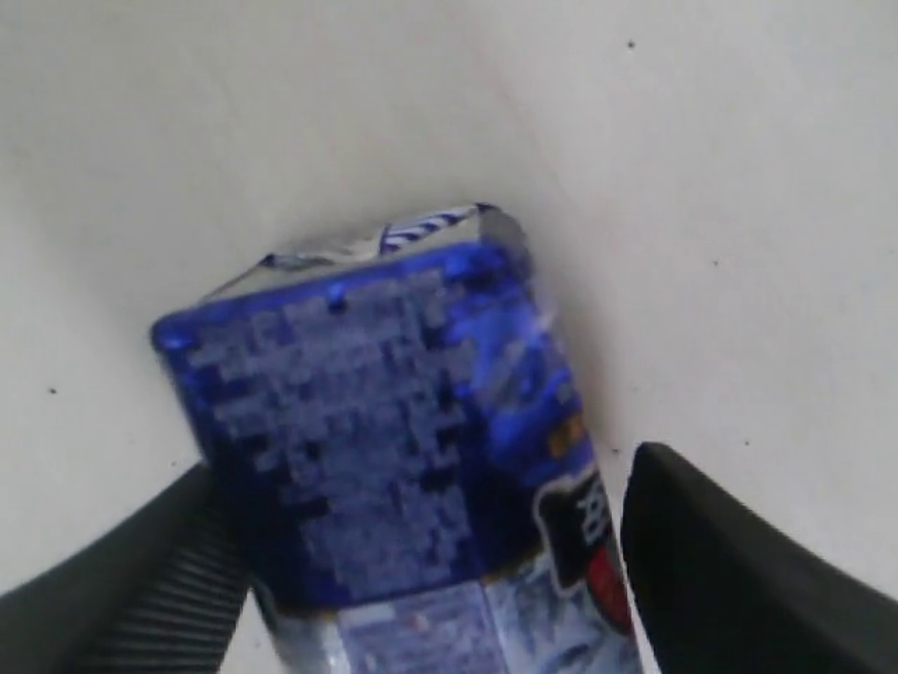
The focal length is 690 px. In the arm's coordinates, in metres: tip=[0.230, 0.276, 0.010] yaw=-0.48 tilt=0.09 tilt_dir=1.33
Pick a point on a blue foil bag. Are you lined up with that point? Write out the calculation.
Blue foil bag: pixel (375, 382)
Going straight down, the gripper lands at: (442, 491)
Error right in the picture ≈ -0.008 m
Error up in the picture ≈ 0.034 m
Picture right, in the arm's axes = (cos(yaw), sin(yaw)) = (cos(-0.48), sin(-0.48)) = (0.887, -0.462)
Picture up, in the arm's axes = (-sin(yaw), cos(yaw)) = (0.462, 0.887)
Move = error right × picture right + error up × picture up = -0.008 × (0.887, -0.462) + 0.034 × (0.462, 0.887) = (0.009, 0.034) m
Goal = tip + move = (0.230, 0.276) + (0.009, 0.034) = (0.239, 0.310) m
Length of the move = √(0.009² + 0.034²) = 0.035 m
Lined up (within 0.02 m)? 0.035 ≥ 0.02, so no
